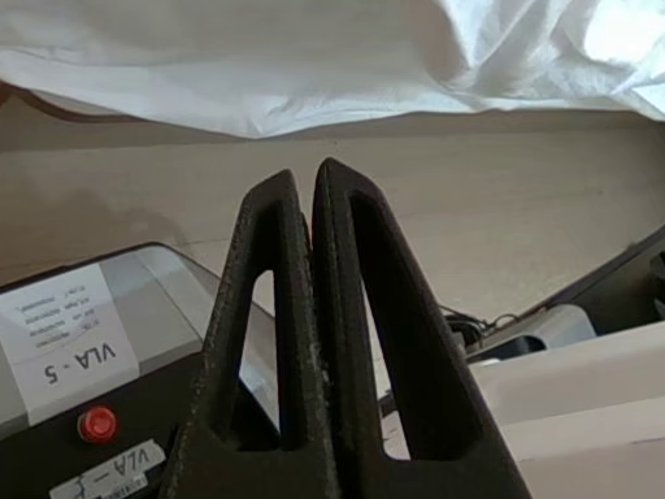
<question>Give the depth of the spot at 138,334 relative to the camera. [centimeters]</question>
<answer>66.7 centimeters.</answer>
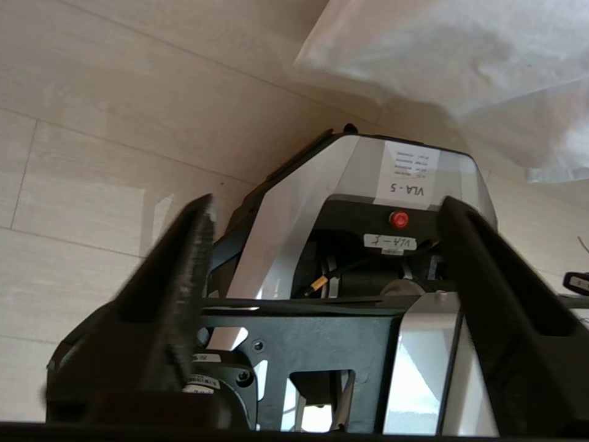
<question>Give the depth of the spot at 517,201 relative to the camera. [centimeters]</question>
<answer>99.1 centimeters.</answer>
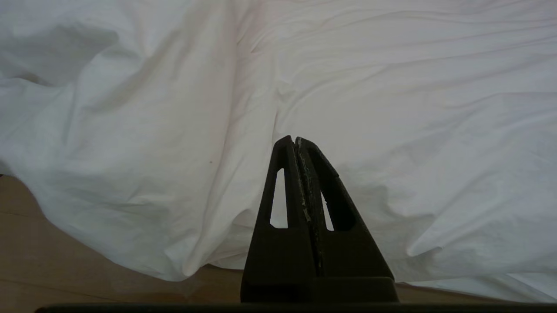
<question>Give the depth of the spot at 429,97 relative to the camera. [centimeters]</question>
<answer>34.3 centimeters.</answer>
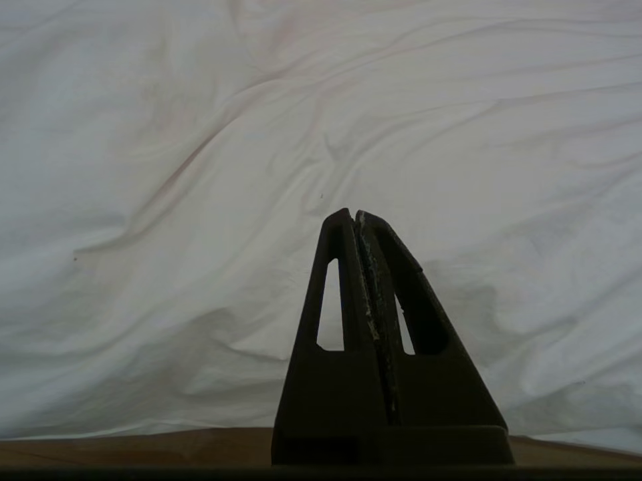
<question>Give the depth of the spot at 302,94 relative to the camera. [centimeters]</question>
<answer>39.5 centimeters.</answer>
